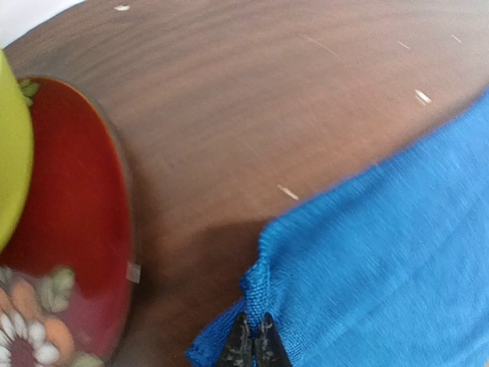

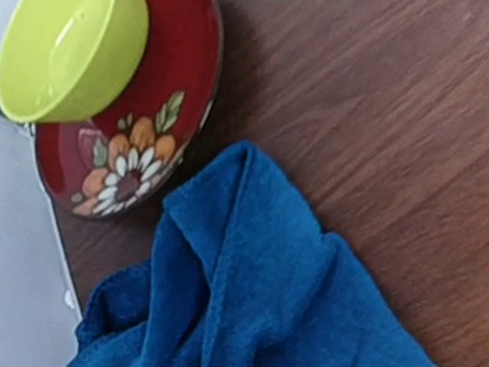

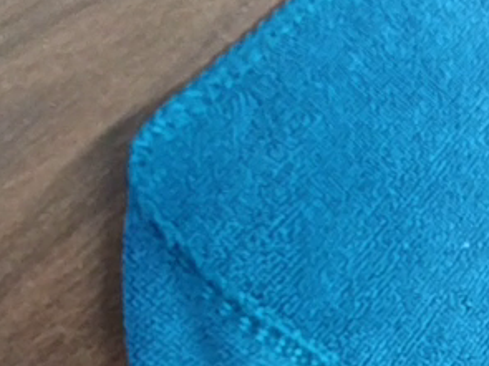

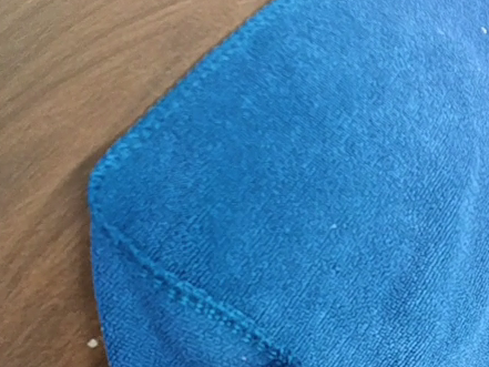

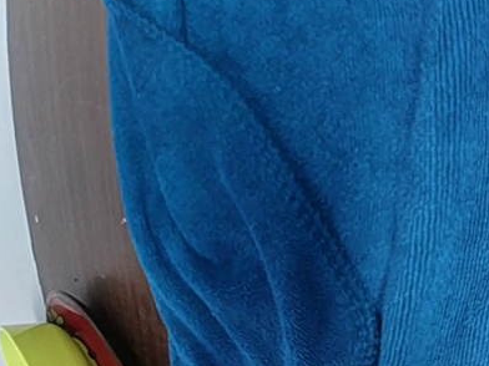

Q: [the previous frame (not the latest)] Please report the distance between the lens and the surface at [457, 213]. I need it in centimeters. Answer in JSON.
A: {"estimate_cm": 11.7}
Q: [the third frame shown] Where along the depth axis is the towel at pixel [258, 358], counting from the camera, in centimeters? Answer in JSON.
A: {"estimate_cm": 10.0}
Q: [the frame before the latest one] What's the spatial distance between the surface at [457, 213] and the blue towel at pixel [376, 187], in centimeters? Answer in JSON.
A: {"estimate_cm": 3.4}
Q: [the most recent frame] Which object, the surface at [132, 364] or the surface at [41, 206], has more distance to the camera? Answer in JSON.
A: {"estimate": "surface at [41, 206]"}
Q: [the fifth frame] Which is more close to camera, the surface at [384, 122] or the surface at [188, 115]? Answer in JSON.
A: {"estimate": "surface at [384, 122]"}
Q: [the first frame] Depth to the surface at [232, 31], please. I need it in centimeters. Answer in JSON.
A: {"estimate_cm": 13.0}
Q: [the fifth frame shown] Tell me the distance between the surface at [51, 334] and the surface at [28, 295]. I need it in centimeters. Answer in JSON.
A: {"estimate_cm": 12.9}
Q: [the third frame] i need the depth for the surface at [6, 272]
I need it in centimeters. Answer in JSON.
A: {"estimate_cm": 10.0}
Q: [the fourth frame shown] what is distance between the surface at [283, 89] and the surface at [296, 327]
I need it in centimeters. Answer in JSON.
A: {"estimate_cm": 7.4}
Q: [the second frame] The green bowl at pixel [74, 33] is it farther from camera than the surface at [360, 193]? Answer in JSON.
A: {"estimate": true}
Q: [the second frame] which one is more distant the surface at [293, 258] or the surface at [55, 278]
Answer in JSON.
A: {"estimate": "surface at [55, 278]"}
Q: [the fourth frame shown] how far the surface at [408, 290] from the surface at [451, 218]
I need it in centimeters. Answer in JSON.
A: {"estimate_cm": 3.2}
